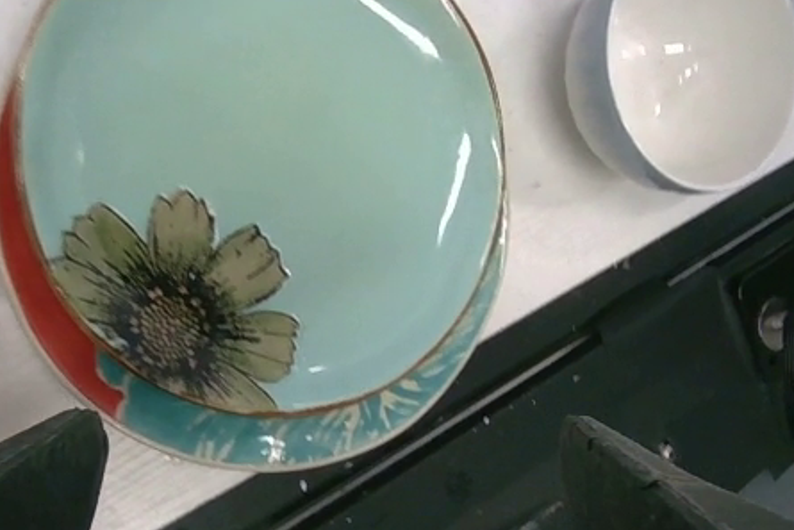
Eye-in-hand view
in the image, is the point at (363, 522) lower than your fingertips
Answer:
Yes.
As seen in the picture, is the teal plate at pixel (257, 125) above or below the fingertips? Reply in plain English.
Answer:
The teal plate at pixel (257, 125) appears above the fingertips in the picture.
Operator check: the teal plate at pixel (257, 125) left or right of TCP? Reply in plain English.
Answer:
Relative to the gripper, the teal plate at pixel (257, 125) is on the left.
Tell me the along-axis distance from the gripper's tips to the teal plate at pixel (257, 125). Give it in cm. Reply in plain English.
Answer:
Moving straight along its axis, the tool tip reaches the level of the teal plate at pixel (257, 125) after 18.1 centimetres.
